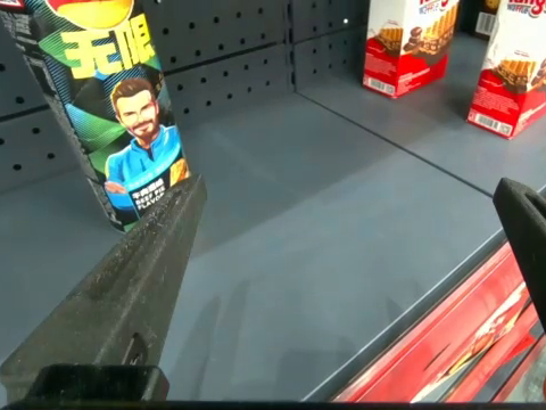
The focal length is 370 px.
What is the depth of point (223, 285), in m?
0.218
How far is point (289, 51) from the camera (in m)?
0.372
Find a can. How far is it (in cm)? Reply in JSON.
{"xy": [84, 43], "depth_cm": 17.2}
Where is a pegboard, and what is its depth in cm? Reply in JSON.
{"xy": [16, 152], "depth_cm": 28.2}
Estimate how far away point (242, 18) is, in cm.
32.7
